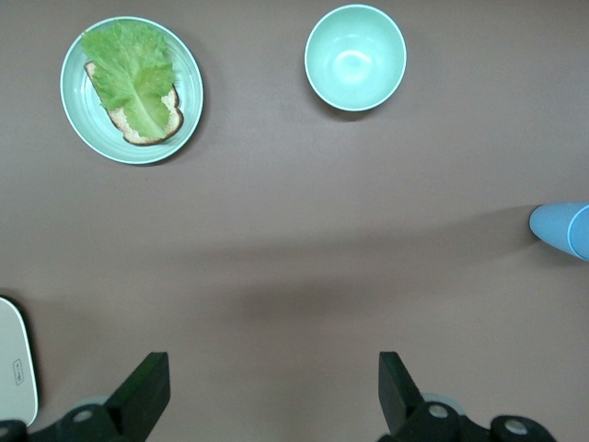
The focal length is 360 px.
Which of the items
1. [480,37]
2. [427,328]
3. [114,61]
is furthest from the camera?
[427,328]

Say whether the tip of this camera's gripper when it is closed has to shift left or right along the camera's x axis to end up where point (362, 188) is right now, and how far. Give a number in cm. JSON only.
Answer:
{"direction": "right", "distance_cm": 11.0}

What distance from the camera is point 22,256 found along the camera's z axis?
22.04 inches

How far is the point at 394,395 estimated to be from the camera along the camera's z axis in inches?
4.85

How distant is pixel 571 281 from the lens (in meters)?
0.580

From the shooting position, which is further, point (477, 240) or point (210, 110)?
point (477, 240)

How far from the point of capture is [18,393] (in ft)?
1.865

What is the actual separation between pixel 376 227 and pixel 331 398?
30.2 centimetres

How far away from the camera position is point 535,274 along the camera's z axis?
1.895 feet

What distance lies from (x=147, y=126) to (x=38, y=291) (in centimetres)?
33.5

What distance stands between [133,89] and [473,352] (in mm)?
667

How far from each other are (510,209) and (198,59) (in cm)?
53.0

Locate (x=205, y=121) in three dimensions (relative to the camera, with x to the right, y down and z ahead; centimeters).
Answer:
(-13.7, -15.5, 53.2)

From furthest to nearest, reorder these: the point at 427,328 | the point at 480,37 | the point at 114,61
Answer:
the point at 427,328, the point at 480,37, the point at 114,61

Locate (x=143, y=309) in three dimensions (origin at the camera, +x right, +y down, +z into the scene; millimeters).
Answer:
(-250, 138, 576)

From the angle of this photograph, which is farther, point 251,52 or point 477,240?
point 477,240

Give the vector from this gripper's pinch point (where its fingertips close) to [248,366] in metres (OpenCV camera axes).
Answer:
(-0.071, 0.175, 0.430)

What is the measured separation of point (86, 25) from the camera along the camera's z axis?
50.9cm

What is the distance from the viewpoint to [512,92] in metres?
0.532

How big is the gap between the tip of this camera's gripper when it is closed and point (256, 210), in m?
0.402

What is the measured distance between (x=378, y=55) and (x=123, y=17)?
369mm

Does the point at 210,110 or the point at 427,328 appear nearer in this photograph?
the point at 210,110

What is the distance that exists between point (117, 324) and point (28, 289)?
0.492 feet

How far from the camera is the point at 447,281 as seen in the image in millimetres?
576

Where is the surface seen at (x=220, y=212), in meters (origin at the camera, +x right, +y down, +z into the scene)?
(-0.119, -0.020, 0.553)

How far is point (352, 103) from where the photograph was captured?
0.506 meters

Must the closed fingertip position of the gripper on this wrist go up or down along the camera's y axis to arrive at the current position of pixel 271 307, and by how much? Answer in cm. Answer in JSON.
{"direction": "down", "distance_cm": 7.1}
